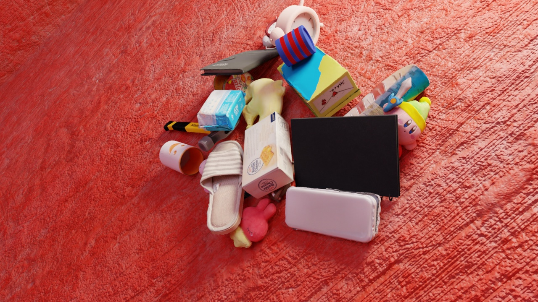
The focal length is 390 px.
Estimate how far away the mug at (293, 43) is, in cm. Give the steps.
Edge pixels: (279, 55), (311, 37)
Actual size: about 9.2 cm
Size in the image = sqrt((311 - 279)^2 + (55 - 37)^2) = 37 px
Distance from the camera = focal length * actual size / size in the image = 390 * 9.2 / 37 = 97.0 cm
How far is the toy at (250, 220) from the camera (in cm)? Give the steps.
Edge pixels: (267, 198), (240, 247)
Actual size: about 12.9 cm
Size in the image = sqrt((267 - 240)^2 + (247 - 198)^2) = 56 px
Distance from the camera = focal length * actual size / size in the image = 390 * 12.9 / 56 = 89.8 cm
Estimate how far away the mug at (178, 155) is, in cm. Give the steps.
Edge pixels: (160, 149), (200, 164)
Actual size: about 12.2 cm
Size in the image = sqrt((200 - 160)^2 + (164 - 149)^2) = 43 px
Distance from the camera = focal length * actual size / size in the image = 390 * 12.2 / 43 = 110.7 cm
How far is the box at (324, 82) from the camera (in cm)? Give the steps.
Edge pixels: (283, 63), (329, 116)
Actual size: about 17.5 cm
Size in the image = sqrt((329 - 283)^2 + (116 - 63)^2) = 70 px
Distance from the camera = focal length * actual size / size in the image = 390 * 17.5 / 70 = 97.5 cm
